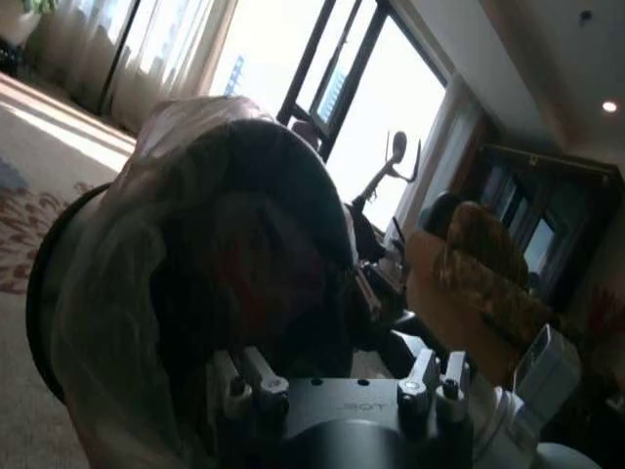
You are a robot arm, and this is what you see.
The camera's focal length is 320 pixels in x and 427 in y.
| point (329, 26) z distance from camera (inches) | 139.0 |
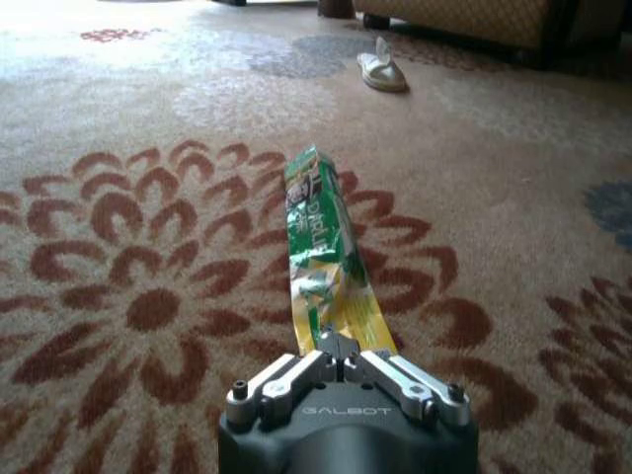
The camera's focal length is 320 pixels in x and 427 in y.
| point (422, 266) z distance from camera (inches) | 12.5 |
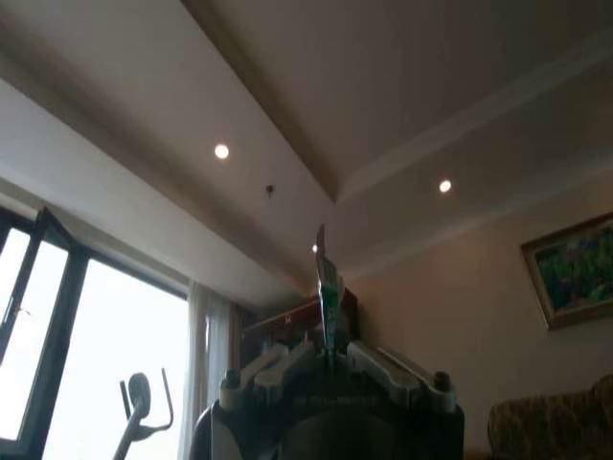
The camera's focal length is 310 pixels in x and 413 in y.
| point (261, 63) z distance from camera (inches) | 89.8 |
